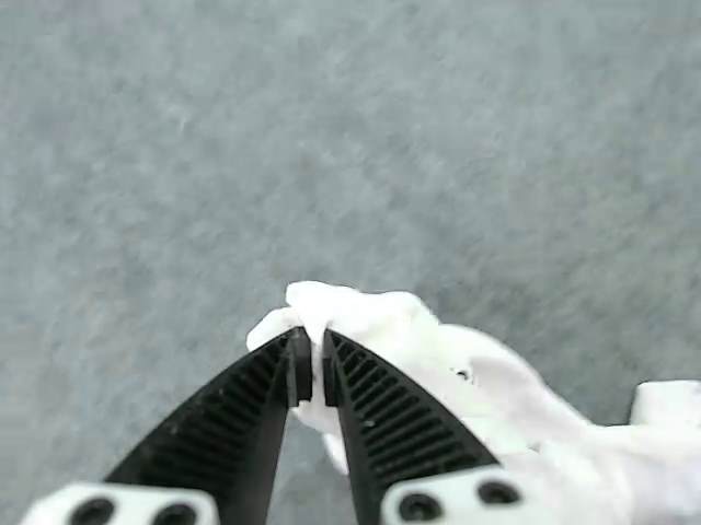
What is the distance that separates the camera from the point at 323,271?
278 millimetres

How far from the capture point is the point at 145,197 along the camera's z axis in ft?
0.890

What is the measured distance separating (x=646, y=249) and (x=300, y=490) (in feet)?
0.788

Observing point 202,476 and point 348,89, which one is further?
point 348,89

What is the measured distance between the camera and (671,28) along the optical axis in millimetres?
283

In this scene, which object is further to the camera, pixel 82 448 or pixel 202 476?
pixel 82 448

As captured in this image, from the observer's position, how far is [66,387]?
0.274m

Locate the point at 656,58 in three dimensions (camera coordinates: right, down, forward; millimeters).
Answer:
(179, -113, 283)

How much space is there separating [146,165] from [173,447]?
0.713ft

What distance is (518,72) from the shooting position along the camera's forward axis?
27.9 centimetres

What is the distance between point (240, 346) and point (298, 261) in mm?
57

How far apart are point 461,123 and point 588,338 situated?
14.3cm

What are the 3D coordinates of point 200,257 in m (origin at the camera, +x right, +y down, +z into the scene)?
(-0.077, 0.000, 0.274)

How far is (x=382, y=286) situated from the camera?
0.918 ft

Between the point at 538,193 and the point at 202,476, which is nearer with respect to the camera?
the point at 202,476

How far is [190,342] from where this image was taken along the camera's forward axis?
0.276 m

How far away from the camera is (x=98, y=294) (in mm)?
272

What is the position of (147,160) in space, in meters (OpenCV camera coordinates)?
(-0.104, -0.053, 0.271)

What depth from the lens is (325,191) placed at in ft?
0.906

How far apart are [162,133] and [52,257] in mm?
89

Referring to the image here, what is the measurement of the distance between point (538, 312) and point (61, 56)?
0.296 meters
